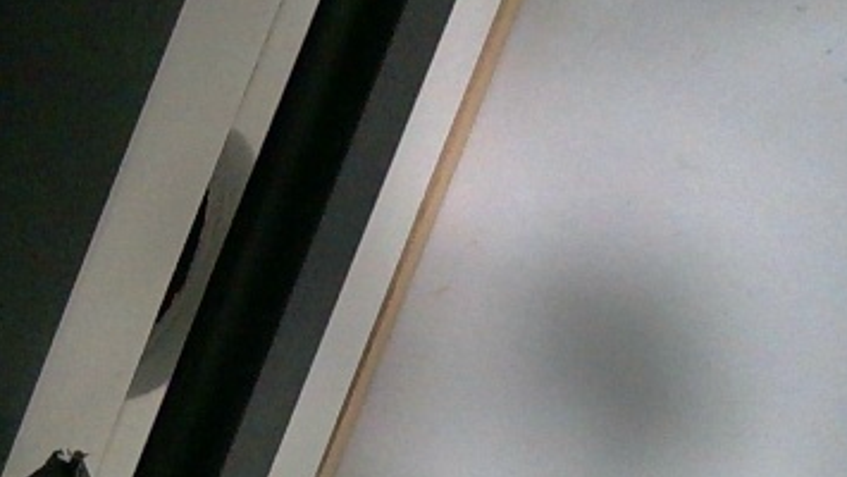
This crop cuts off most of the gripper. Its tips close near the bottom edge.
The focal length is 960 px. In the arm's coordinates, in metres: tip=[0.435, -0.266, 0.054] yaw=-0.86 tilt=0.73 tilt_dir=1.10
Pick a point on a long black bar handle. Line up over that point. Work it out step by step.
Long black bar handle: at (306, 277)
Going straight down, the gripper lands at: (583, 432)
Gap right in the image ≈ -0.010 m
Gap up in the image ≈ 0.018 m
Image right, in the arm's axes = (cos(yaw), sin(yaw)) = (cos(-0.86), sin(-0.86)) = (0.652, -0.758)
Image up, in the arm's axes = (-sin(yaw), cos(yaw)) = (0.758, 0.652)
Move = gap right × image right + gap up × image up = -0.010 × (0.652, -0.758) + 0.018 × (0.758, 0.652) = (0.007, 0.019) m
Target = tip + move = (0.435, -0.266) + (0.007, 0.019) = (0.442, -0.247) m
Distance to move = √(0.007² + 0.019²) = 0.02025 m
Lined up to begin with (within 0.02 m)? 0.02025 ≥ 0.02, so no
